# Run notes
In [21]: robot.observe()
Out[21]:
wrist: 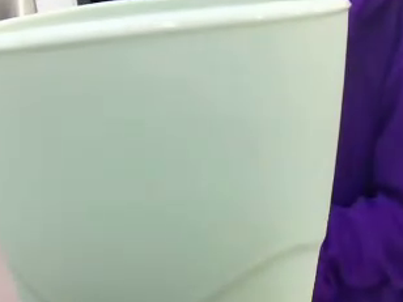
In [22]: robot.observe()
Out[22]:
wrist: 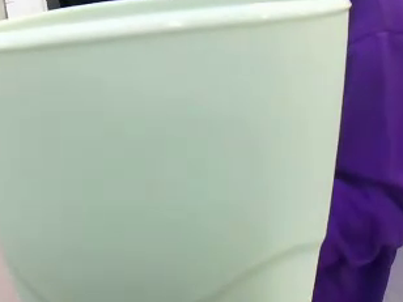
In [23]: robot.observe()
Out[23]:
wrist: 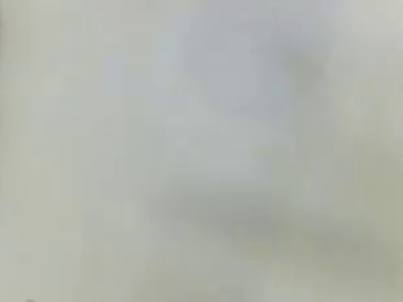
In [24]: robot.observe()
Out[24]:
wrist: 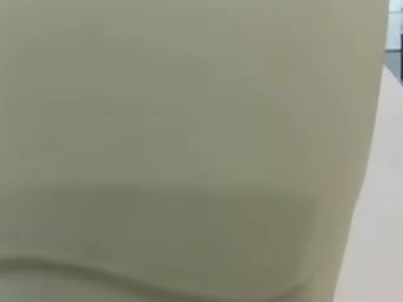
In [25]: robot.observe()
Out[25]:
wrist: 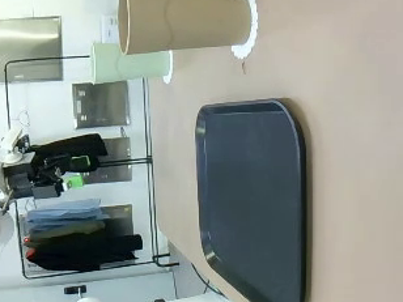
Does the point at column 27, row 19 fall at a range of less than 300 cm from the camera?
Nope
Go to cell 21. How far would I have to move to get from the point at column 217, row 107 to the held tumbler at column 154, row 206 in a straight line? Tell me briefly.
It comes to 1.7 cm.
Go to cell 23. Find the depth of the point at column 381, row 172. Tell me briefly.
Approximately 30.1 cm.
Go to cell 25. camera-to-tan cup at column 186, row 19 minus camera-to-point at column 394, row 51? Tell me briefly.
21.5 cm.
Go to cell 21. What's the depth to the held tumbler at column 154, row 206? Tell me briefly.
It's about 6.6 cm away.
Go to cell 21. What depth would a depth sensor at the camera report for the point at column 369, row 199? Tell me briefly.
Close to 53.2 cm.
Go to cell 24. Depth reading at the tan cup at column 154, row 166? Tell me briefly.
Somewhere near 6.2 cm.
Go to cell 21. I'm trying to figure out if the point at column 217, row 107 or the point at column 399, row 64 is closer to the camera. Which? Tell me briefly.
Closer: the point at column 217, row 107
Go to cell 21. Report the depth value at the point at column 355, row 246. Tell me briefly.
I'd say 50.9 cm.
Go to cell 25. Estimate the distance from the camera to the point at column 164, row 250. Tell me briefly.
Estimated at 435.6 cm.
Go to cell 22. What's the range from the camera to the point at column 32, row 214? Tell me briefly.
The depth is 6.9 cm.
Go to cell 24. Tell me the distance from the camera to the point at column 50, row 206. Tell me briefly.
Somewhere near 6.5 cm.
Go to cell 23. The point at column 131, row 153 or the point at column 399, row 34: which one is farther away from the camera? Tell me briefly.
The point at column 131, row 153 is further away.
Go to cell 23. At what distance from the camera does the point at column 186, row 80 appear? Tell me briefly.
Roughly 32.9 cm.
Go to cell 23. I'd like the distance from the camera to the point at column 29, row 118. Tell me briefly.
Roughly 36.9 cm from the viewpoint.
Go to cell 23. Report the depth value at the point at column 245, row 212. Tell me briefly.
About 33.1 cm.
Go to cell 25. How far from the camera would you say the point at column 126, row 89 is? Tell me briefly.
About 432.1 cm from the camera.
